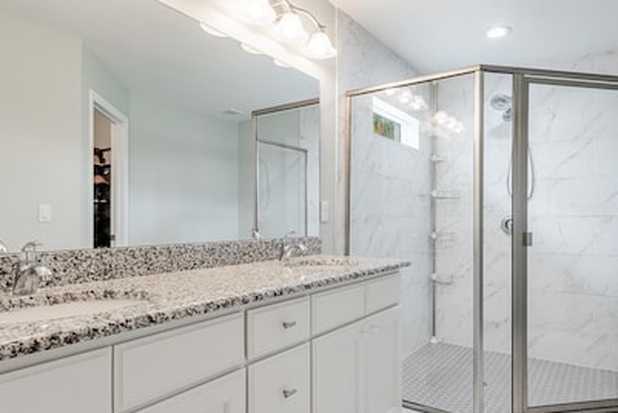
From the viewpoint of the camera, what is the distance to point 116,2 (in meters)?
1.46

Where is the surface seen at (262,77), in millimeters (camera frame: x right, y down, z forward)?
(-213, -614, 2039)

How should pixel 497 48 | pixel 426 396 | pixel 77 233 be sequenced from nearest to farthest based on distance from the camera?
pixel 77 233
pixel 426 396
pixel 497 48

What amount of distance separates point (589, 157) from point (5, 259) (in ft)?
10.4

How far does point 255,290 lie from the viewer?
115cm

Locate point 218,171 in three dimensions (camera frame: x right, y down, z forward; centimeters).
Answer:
(-38, -14, 181)

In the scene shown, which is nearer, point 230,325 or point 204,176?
point 230,325

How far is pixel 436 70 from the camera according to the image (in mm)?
3474

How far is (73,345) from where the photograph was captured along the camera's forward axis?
79cm

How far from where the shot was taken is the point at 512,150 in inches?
88.1

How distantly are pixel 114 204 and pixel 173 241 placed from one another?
260mm

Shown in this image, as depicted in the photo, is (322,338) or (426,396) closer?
(322,338)

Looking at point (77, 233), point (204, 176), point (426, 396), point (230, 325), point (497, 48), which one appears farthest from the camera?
point (497, 48)

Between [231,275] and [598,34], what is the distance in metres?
2.87

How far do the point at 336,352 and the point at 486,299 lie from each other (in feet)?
3.83

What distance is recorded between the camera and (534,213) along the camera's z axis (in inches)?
105

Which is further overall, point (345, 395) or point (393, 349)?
point (393, 349)

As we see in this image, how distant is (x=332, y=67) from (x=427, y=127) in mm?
988

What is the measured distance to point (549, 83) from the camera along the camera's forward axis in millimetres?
2297

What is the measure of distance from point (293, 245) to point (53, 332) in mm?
1472

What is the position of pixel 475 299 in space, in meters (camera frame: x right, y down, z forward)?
(0.92, 0.51, 2.22)

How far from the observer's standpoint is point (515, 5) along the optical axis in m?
2.41

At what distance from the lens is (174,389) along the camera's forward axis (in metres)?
0.95
